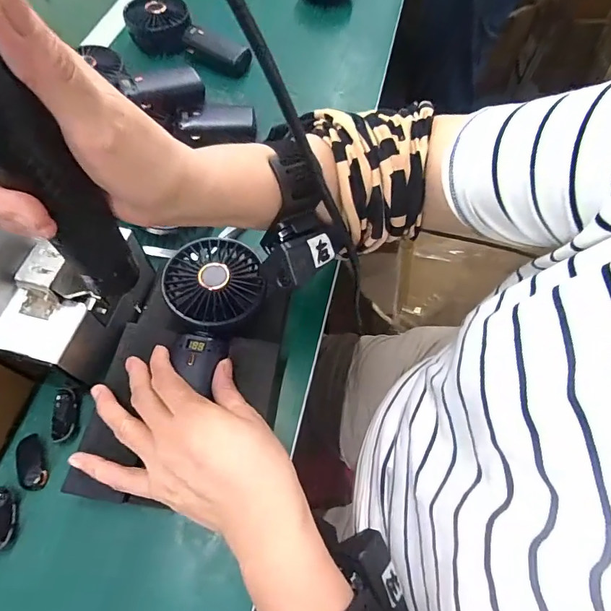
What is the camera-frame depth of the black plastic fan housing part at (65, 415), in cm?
33.8
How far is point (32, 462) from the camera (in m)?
0.318
